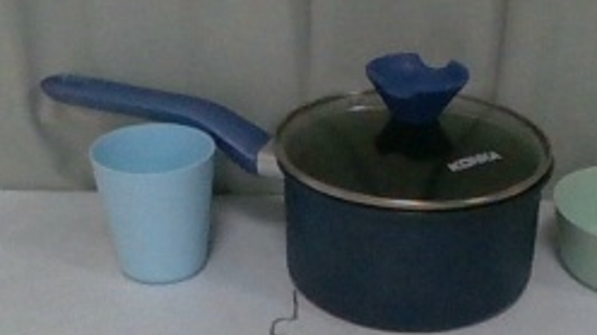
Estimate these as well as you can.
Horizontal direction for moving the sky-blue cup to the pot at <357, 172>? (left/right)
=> right
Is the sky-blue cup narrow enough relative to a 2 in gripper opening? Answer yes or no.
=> No.
